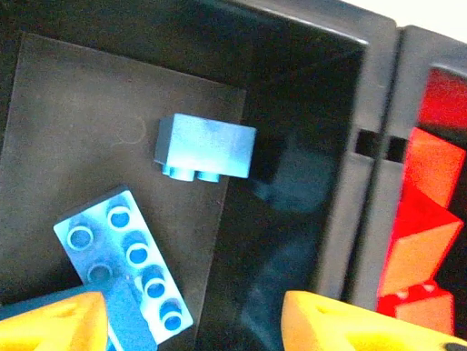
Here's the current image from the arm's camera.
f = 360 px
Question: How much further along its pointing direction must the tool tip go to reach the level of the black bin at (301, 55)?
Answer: 50 mm along the approach axis.

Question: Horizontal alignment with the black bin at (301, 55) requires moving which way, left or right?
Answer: The answer is right.

